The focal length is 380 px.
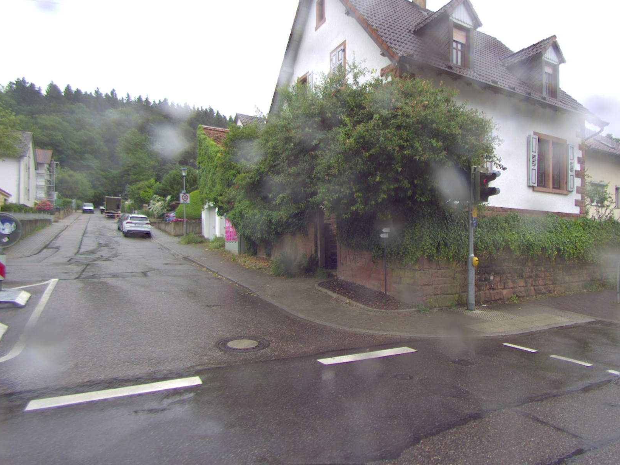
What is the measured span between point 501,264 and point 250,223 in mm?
8532

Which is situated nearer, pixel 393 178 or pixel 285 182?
pixel 393 178

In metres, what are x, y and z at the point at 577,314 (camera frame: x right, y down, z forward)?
(5.64, 1.67, 7.80)

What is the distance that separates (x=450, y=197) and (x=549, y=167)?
8.72m

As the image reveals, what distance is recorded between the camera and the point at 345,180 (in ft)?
24.2

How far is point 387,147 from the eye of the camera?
6.89m

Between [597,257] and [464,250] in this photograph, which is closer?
[464,250]

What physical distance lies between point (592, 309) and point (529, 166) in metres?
6.73

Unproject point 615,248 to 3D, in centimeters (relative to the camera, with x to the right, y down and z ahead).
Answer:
(1025, 52, 1238)

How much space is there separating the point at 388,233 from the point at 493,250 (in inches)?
118

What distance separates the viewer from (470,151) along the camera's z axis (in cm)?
729

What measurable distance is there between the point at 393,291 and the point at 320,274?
8.96ft

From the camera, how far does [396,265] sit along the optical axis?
8.71 m

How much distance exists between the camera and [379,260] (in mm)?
9150

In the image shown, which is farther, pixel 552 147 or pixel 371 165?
pixel 552 147

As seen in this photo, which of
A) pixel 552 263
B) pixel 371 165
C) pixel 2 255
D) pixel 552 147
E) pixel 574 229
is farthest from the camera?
pixel 552 147

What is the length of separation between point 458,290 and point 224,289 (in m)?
5.56

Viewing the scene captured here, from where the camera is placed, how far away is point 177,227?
2815 cm

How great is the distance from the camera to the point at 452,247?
8.47m

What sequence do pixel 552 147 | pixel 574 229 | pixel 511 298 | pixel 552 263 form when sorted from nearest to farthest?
1. pixel 511 298
2. pixel 552 263
3. pixel 574 229
4. pixel 552 147

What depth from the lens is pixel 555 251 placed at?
1094 cm

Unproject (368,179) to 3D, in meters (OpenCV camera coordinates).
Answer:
(1.13, -1.00, 7.40)

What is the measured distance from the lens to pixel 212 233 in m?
23.4
